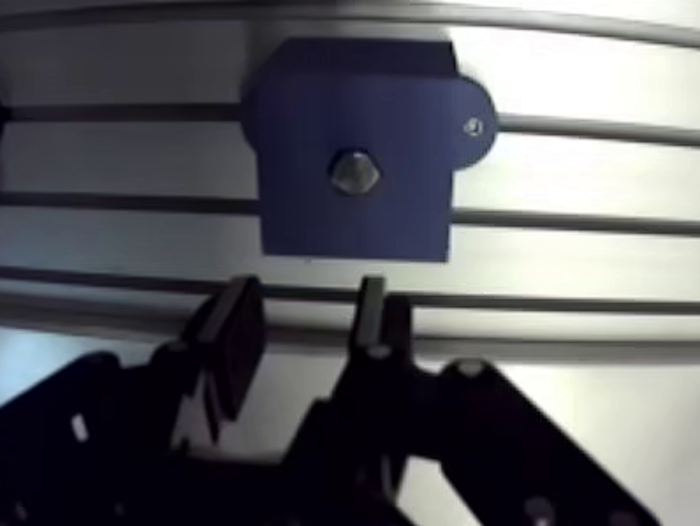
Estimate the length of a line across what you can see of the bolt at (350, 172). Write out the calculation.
Real size ≈ 1.7 cm
Opposite edges: (331, 172), (379, 172)
Apparent size = 379 - 331 = 48 px
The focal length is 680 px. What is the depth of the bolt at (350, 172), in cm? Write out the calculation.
Distance = focal length × real size / apparent size = 680 × 1.7 / 48 = 24.1 cm
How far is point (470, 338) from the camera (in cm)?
37.1
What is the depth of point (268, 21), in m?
0.288
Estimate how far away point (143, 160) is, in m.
0.319
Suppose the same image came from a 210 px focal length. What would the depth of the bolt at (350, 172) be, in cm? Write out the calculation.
Distance = focal length × real size / apparent size = 210 × 1.7 / 48 = 7.4 cm
